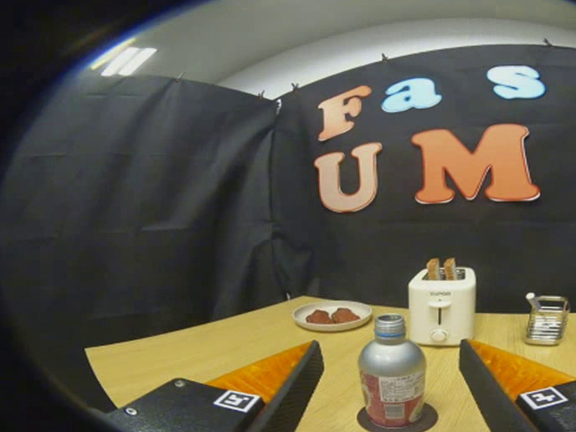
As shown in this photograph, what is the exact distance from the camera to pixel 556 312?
0.934 feet

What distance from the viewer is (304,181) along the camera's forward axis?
1187mm

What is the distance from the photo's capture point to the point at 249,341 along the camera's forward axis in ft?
1.936

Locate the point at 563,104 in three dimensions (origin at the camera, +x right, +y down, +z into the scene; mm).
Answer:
(758, -457, 445)

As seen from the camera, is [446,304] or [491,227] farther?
[491,227]

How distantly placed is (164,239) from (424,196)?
0.902 meters

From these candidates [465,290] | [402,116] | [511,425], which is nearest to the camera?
[511,425]

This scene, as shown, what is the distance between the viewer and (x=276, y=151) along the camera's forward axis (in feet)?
4.059

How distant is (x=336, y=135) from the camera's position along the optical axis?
3.536 feet

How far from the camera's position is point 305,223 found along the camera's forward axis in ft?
3.800

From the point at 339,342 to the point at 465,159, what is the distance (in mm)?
699

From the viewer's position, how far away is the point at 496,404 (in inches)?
2.03

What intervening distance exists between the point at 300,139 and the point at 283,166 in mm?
162

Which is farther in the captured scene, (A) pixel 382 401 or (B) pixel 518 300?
(B) pixel 518 300

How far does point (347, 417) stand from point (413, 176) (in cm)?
80.9

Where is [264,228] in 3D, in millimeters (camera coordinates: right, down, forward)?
(-101, 59, 1141)

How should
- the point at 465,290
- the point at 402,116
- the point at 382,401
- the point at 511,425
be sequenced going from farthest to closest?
1. the point at 402,116
2. the point at 465,290
3. the point at 382,401
4. the point at 511,425

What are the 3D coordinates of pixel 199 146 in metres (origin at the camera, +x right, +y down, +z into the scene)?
(-0.374, -0.317, 1.042)

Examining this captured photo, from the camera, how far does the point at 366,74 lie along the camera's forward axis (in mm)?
990

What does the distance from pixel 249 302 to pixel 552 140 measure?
123.9cm

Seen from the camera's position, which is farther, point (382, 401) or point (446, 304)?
point (446, 304)

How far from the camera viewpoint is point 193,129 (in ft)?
3.376

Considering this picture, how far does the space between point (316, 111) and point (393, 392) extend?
122.8 centimetres
